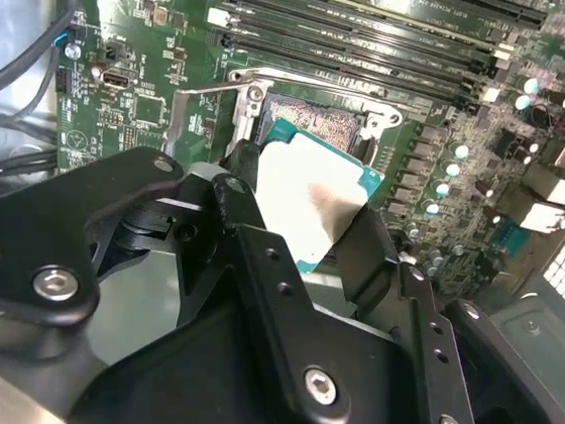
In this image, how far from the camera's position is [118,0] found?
0.201 meters

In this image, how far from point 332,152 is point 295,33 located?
10.3 cm

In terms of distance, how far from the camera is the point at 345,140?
0.240 m

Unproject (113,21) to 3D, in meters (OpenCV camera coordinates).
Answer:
(-0.088, -0.099, 0.206)

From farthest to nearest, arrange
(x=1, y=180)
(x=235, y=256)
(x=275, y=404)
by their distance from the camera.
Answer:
(x=1, y=180)
(x=235, y=256)
(x=275, y=404)

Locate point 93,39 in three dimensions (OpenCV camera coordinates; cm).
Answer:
(-10.1, -9.2, 21.0)

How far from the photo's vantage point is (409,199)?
0.265 meters

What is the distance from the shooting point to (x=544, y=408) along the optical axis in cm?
8.7

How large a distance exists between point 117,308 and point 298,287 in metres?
0.168

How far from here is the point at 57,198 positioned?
0.251 ft

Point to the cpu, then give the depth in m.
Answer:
[310, 195], 0.144 m

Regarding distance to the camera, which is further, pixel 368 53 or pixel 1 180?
pixel 1 180

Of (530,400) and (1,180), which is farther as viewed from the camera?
(1,180)

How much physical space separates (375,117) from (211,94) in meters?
0.095

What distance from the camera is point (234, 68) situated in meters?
0.220

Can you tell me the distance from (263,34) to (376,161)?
0.101 meters

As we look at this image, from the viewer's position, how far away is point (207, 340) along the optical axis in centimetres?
6.9

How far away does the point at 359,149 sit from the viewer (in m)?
0.246
